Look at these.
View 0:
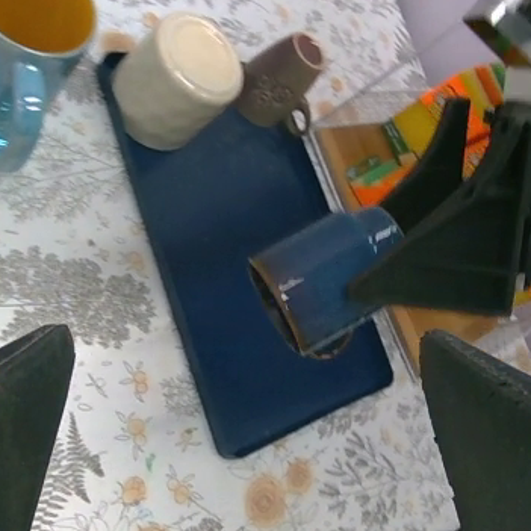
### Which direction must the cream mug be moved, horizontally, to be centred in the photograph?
right

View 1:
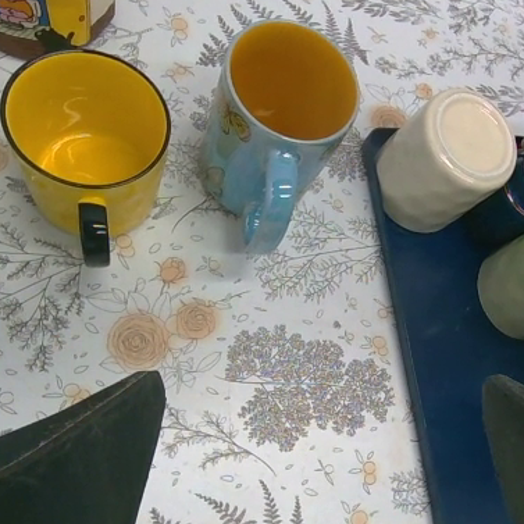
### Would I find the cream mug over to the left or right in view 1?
right

